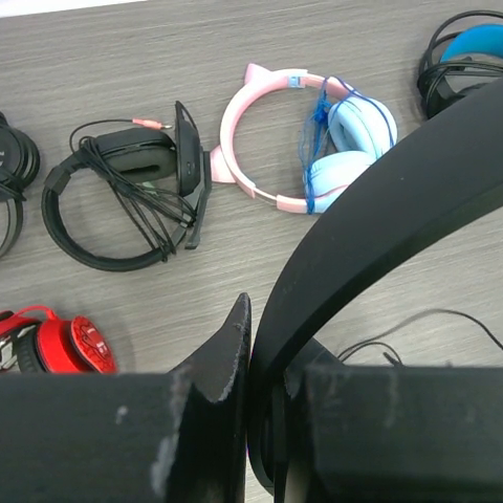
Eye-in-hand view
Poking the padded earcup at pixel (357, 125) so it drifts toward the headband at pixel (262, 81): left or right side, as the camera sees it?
right
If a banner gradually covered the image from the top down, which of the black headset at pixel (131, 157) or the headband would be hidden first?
the headband
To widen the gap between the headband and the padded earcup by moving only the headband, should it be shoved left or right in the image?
left
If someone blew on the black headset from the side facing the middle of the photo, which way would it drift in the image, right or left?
left
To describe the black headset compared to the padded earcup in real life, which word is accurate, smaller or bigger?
bigger
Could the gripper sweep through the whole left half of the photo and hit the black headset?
yes
